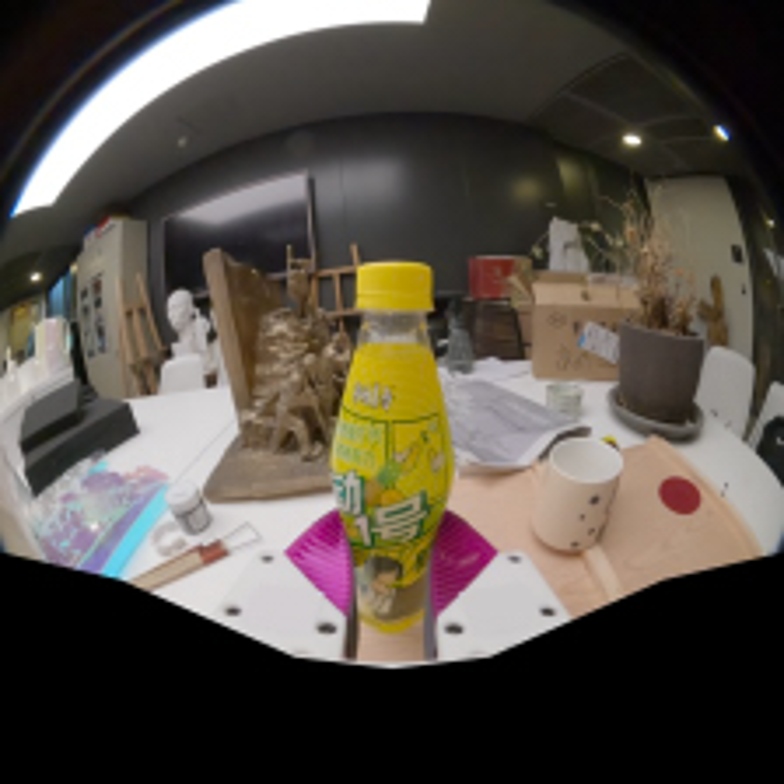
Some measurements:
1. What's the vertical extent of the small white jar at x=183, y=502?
It's 6.1 centimetres tall.
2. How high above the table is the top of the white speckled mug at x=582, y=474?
It reaches 10.7 centimetres.
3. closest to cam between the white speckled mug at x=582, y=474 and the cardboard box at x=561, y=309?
It looks like the white speckled mug is nearer.
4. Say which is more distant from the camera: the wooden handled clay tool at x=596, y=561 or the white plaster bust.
It would be the white plaster bust.
